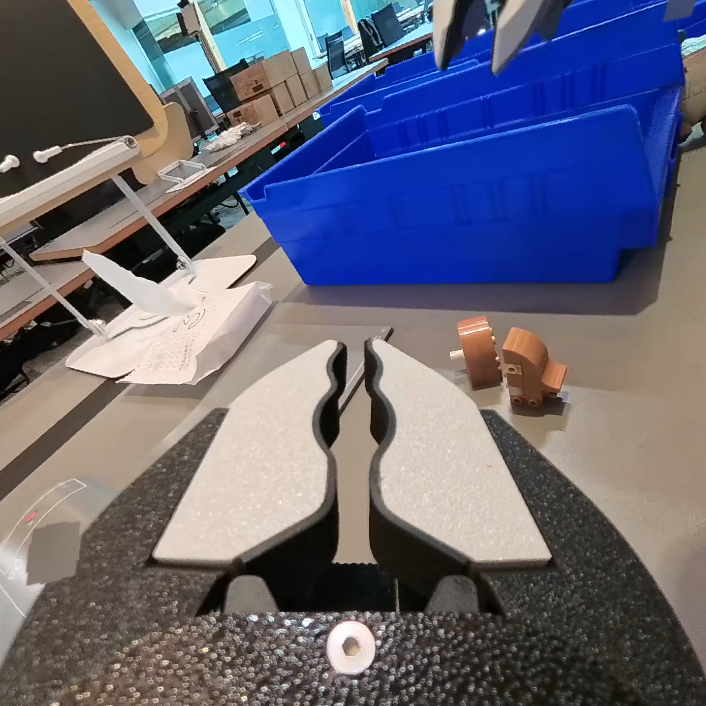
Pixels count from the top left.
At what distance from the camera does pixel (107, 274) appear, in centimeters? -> Roughly 40.8 cm.
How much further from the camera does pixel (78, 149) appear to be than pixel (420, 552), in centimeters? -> My estimate is 38.8 cm.
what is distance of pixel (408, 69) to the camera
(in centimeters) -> Close to 77.4 cm.
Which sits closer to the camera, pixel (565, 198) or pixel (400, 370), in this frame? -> That would be pixel (400, 370).
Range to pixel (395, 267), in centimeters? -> Maybe 32.6 cm.
